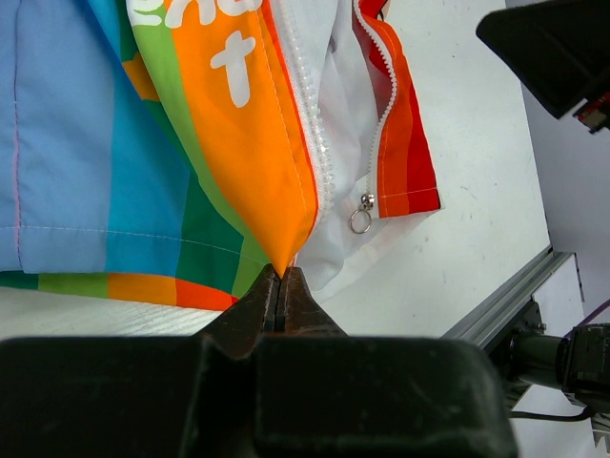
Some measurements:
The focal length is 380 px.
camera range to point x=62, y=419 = 31 millimeters.
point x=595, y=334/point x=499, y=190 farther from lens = Point x=499, y=190.
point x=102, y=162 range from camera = 201 millimeters.
